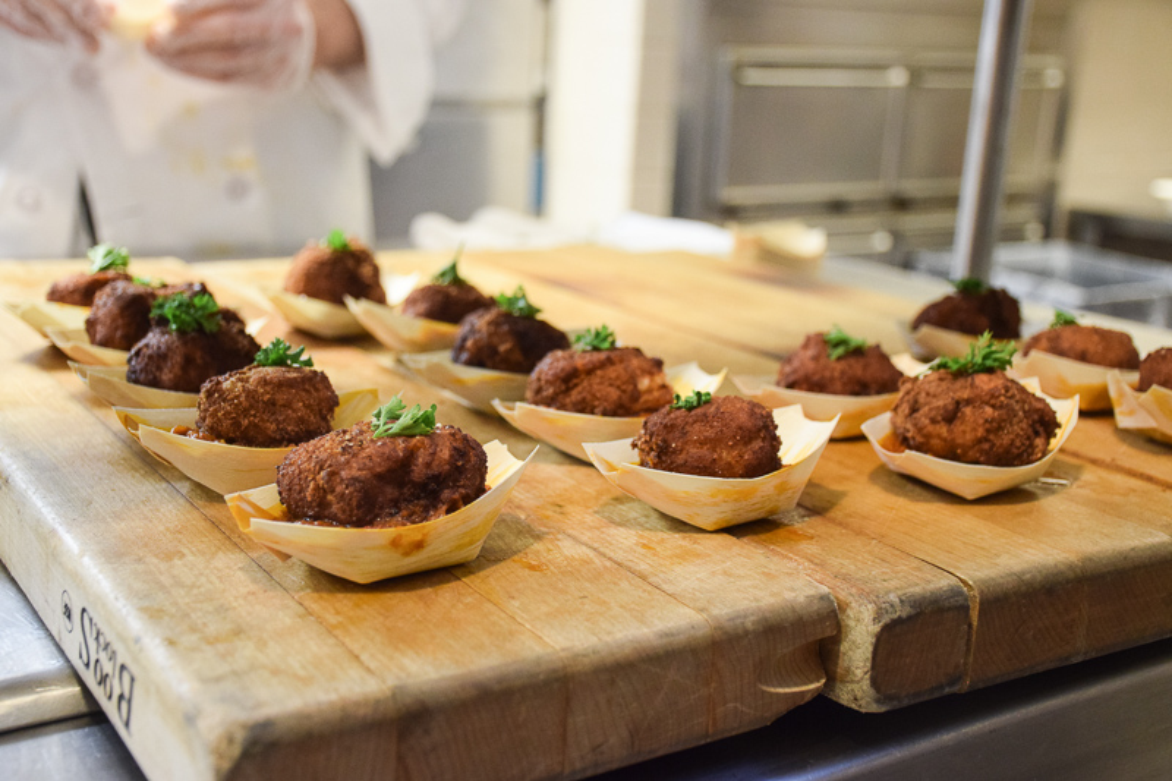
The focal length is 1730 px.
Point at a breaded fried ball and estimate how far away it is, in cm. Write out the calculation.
Location: (381, 476)
Edges: (277, 484), (487, 469)
Apparent span = √((487 − 277)² + (484 − 469)²) = 211 px
Physical span ≈ 7.8 cm
Distance from the camera = focal length × physical span ÷ apparent span = 1730 × 7.8 ÷ 211 = 64.0 cm
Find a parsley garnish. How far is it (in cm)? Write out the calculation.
Location: (980, 356)
Edges: (929, 369), (1015, 348)
Apparent span = √((1015 − 929)² + (369 − 348)²) = 89 px
Physical span ≈ 4.0 cm
Distance from the camera = focal length × physical span ÷ apparent span = 1730 × 4.0 ÷ 89 = 77.8 cm
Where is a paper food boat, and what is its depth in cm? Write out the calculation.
Location: (383, 542)
Edges: (242, 531), (494, 519)
Apparent span = √((494 − 242)² + (531 − 519)²) = 252 px
Physical span ≈ 9.1 cm
Distance from the camera = focal length × physical span ÷ apparent span = 1730 × 9.1 ÷ 252 = 62.5 cm
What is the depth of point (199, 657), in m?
0.566
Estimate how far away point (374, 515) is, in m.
0.639
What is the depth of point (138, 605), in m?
0.596
